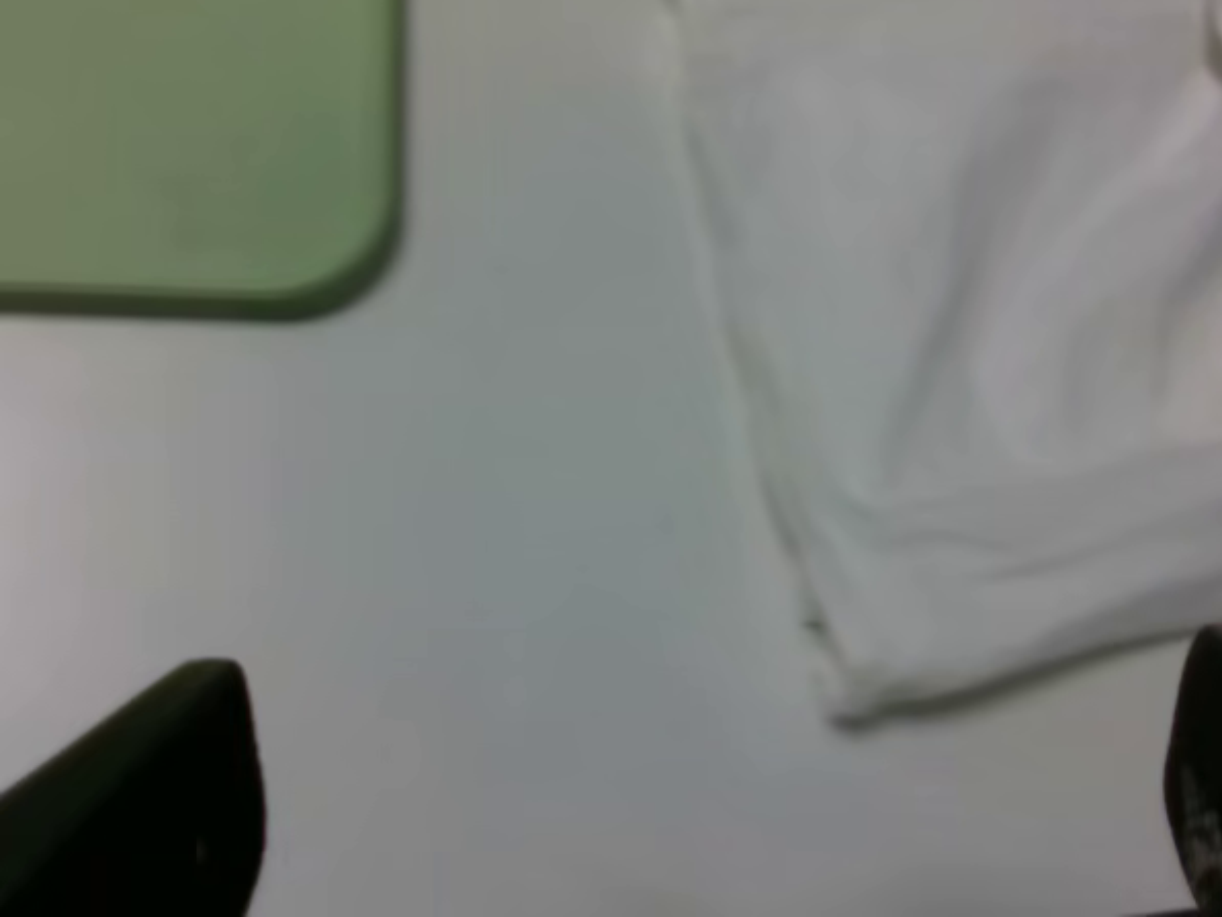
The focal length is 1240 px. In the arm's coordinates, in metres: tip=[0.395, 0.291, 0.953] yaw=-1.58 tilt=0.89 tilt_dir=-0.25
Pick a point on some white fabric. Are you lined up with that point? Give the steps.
White fabric: pixel (1108, 471)
Spot straight below the gripper: (463, 900)
Error right in the picture: about 0.174 m
Error up in the picture: about 0.116 m
Picture right, in the arm's axes = (cos(yaw), sin(yaw)) = (cos(-1.58), sin(-1.58)) = (-0.009, -1.000)
Picture up, in the arm's axes = (-sin(yaw), cos(yaw)) = (1.000, -0.009)
Move = error right * picture right + error up * picture up = 0.174 * (-0.009, -1.000) + 0.116 * (1.000, -0.009) = (0.114, -0.175) m
Goal = tip + move = (0.395, 0.291) + (0.114, -0.175) = (0.509, 0.116) m
Length of the move = sqrt(0.114^2 + (-0.175)^2) = 0.209 m
Lined up (within 0.02 m)? 0.209 >= 0.02, so no
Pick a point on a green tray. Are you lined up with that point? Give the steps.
Green tray: pixel (201, 82)
Spot straight below the gripper: (463, 900)
Error right in the picture: about -0.078 m
Error up in the picture: about 0.180 m
Picture right, in the arm's axes = (cos(yaw), sin(yaw)) = (cos(-1.58), sin(-1.58)) = (-0.009, -1.000)
Picture up, in the arm's axes = (-sin(yaw), cos(yaw)) = (1.000, -0.009)
Move = error right * picture right + error up * picture up = -0.078 * (-0.009, -1.000) + 0.180 * (1.000, -0.009) = (0.181, 0.076) m
Goal = tip + move = (0.395, 0.291) + (0.181, 0.076) = (0.576, 0.367) m
Length of the move = sqrt(0.181^2 + 0.076^2) = 0.196 m
Lined up (within 0.02 m)? 0.196 >= 0.02, so no
